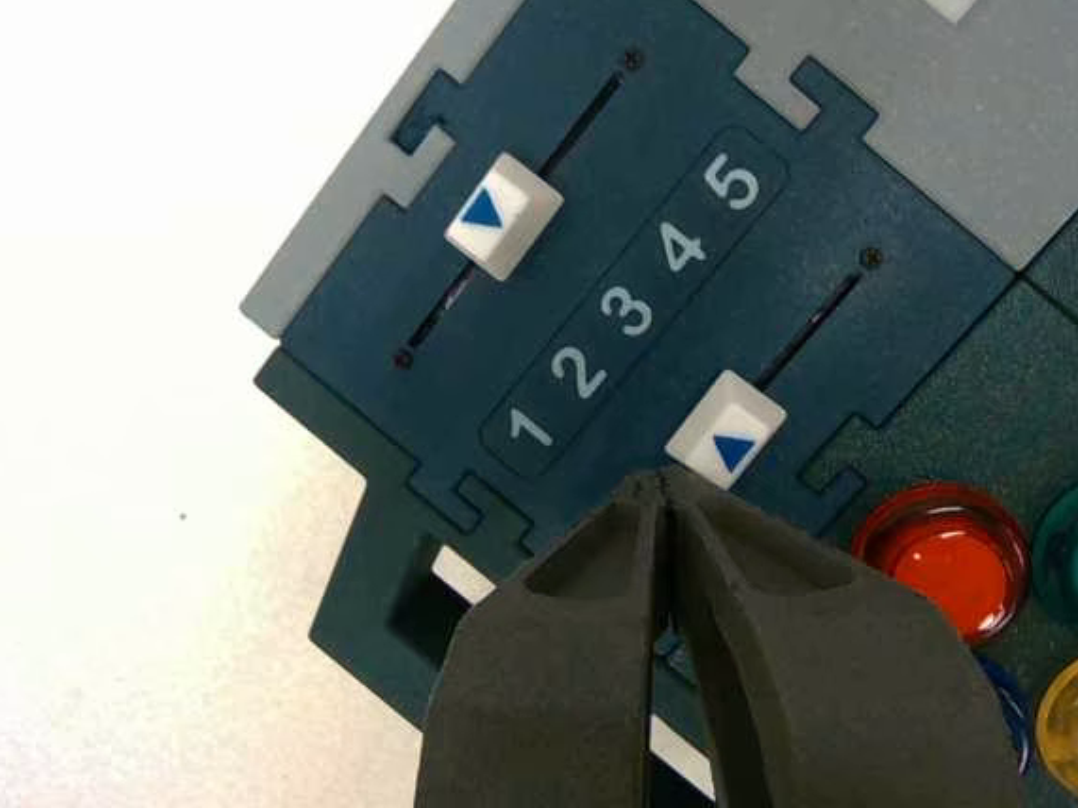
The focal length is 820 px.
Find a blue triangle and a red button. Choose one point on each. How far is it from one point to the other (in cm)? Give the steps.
Blue triangle: at (735, 448), depth ≈ 14.3 cm
Red button: at (941, 538), depth ≈ 14.9 cm
Offset across the image ≈ 4.2 cm
Depth offset = 14.9 − 14.3 = 0.6 cm
Distance = √(offset across the image² + depth offset²) = √(4.2² + 0.6²) = 4.2 cm
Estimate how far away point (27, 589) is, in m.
0.280
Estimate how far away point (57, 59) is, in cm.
24.9
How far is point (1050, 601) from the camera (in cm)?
15.4
